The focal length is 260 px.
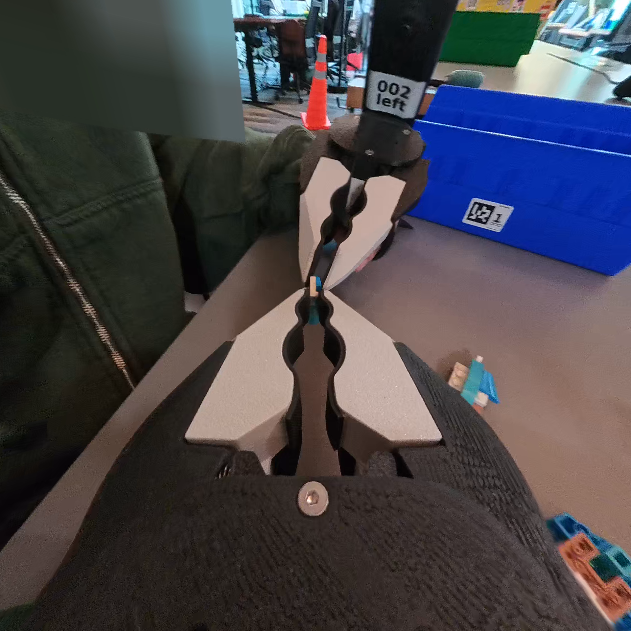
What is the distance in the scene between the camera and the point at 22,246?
17.5cm

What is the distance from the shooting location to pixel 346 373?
0.08m

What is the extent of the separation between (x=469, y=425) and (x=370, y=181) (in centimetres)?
16.8

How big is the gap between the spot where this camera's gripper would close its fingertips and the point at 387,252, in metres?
0.17

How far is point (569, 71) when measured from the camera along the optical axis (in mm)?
712

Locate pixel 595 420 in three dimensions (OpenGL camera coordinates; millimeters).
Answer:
(184, -69, -174)

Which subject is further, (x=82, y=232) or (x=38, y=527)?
(x=82, y=232)

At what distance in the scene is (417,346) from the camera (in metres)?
0.21

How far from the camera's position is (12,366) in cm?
18.4

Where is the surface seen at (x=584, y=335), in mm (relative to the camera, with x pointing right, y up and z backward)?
(224, -16, -221)

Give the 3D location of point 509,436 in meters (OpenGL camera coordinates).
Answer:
(0.122, -0.077, -0.167)

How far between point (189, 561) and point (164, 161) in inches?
14.53

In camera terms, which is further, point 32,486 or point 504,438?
point 32,486

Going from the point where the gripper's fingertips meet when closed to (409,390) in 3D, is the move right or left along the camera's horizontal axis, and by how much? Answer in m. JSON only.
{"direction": "right", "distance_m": 0.028}

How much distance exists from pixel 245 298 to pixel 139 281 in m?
0.10

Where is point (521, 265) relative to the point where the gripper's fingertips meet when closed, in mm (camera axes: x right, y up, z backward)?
(219, 40, -127)

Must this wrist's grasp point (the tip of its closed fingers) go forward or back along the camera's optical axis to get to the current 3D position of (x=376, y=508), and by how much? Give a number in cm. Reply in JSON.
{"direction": "back", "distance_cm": 10.4}

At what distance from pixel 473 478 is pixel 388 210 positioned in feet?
0.51

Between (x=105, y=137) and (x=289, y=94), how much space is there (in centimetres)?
500.9

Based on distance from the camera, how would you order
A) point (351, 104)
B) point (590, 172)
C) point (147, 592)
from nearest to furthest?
1. point (147, 592)
2. point (590, 172)
3. point (351, 104)

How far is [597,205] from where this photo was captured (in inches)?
9.26

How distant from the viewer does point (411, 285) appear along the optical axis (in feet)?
0.85

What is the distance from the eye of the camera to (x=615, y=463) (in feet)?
0.52

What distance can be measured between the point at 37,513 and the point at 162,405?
145 mm

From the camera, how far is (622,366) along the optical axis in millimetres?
201

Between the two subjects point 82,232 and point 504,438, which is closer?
point 504,438

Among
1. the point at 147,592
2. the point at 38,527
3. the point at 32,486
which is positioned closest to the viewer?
the point at 147,592
